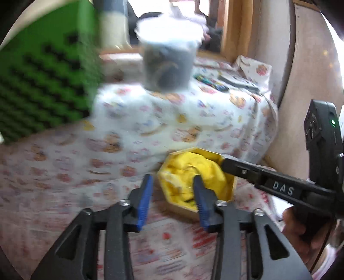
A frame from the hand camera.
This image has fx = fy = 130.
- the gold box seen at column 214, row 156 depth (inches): 9.4
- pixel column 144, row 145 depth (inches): 7.9
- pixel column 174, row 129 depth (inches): 8.1
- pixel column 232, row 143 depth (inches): 11.4
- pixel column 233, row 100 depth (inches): 8.0
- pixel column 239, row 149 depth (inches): 12.3
